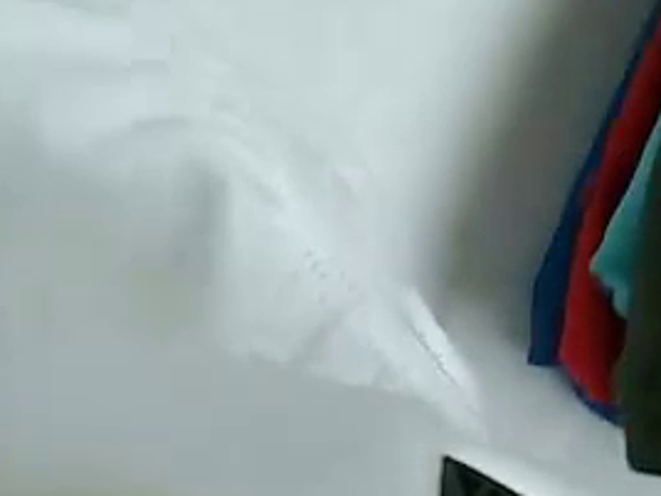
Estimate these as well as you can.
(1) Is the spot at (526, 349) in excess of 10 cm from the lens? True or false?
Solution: true
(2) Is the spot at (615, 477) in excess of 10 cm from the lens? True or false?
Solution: true
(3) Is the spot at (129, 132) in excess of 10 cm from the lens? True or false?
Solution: true
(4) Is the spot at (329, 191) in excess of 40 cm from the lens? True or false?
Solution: false
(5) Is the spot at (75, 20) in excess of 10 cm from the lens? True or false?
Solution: true
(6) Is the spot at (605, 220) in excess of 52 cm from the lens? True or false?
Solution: false
